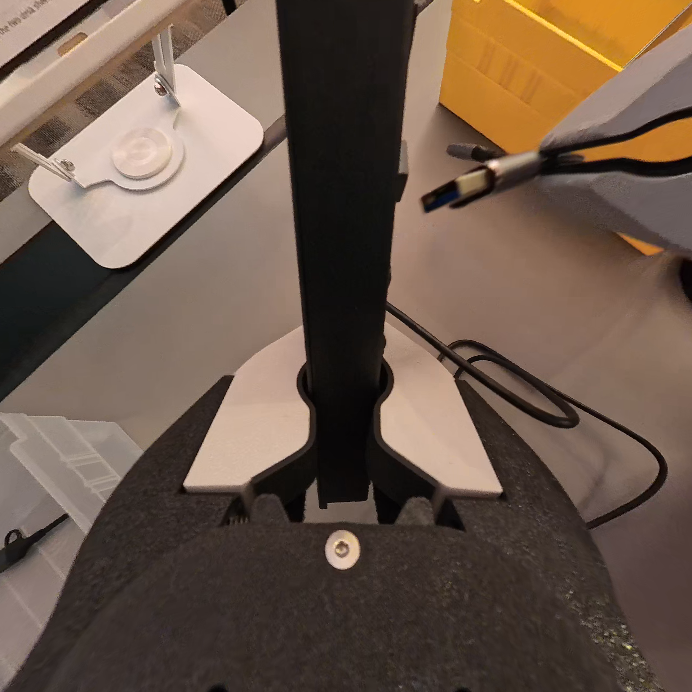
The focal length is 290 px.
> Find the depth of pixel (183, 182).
30.6 cm
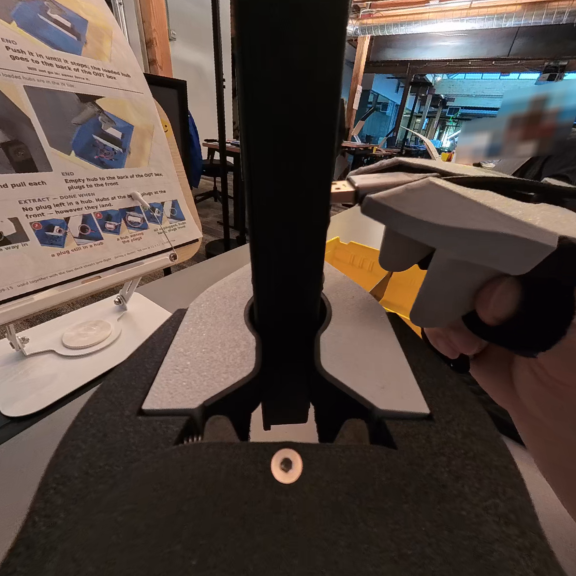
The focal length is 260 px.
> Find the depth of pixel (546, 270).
8.0 cm
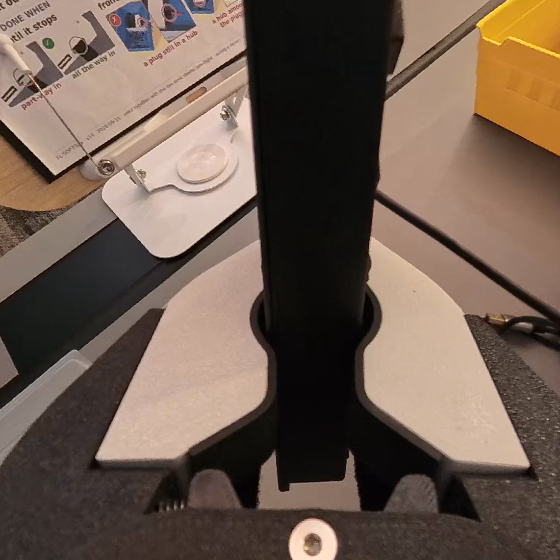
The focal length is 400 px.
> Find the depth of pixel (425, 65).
49.4 cm
